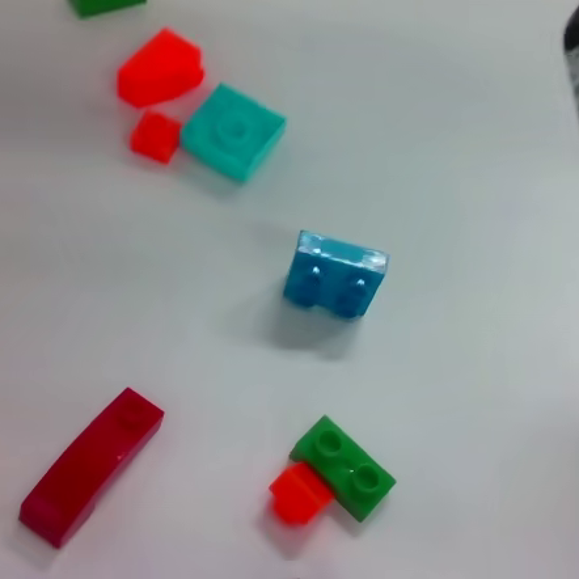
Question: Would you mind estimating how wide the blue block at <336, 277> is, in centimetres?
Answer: about 3.1 centimetres

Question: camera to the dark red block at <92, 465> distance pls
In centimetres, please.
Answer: about 23.9 centimetres

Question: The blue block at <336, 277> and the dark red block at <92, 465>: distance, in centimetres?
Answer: about 10.0 centimetres

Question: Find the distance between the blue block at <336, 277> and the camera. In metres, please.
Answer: about 0.274 metres

